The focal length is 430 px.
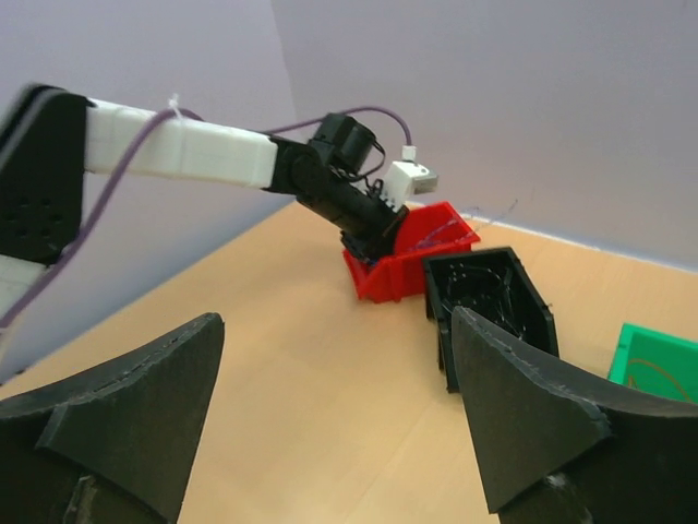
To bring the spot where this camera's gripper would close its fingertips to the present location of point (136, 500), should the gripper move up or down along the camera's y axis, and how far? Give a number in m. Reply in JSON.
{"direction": "down", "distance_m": 0.031}

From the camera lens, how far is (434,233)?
26.54 inches

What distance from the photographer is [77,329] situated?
0.704m

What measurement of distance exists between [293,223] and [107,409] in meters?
0.787

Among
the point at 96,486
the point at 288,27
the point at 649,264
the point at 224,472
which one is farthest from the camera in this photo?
the point at 288,27

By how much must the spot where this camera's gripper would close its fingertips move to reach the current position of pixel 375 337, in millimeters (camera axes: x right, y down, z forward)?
(37, 76, 416)

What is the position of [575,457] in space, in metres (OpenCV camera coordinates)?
(0.036, 0.031, 0.069)

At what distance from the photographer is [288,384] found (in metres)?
0.522

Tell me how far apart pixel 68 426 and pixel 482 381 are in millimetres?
96

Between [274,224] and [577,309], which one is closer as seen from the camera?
[577,309]

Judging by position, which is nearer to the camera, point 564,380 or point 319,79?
point 564,380

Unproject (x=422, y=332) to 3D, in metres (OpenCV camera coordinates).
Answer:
(0.093, 0.088, 0.562)

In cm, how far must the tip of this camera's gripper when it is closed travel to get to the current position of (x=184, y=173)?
30.5

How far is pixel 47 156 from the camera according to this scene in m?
0.309

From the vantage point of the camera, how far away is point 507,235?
721mm

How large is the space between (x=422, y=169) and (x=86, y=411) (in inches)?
21.09

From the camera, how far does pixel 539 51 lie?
56.6 cm

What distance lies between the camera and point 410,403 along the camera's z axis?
47.6cm

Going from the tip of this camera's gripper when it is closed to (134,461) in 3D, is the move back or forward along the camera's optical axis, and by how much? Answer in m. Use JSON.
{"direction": "back", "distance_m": 0.060}

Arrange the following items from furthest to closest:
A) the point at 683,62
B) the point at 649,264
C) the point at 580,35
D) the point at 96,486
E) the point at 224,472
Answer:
the point at 649,264 > the point at 580,35 > the point at 683,62 > the point at 224,472 > the point at 96,486

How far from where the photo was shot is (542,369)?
0.091 meters

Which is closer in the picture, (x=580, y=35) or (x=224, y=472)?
(x=224, y=472)

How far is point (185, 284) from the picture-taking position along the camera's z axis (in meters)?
0.736

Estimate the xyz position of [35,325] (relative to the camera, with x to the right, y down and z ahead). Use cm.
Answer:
(-48.5, 9.3, 65.4)

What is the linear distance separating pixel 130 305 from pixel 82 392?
2.332 feet

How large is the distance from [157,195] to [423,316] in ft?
1.622

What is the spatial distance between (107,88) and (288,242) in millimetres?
369
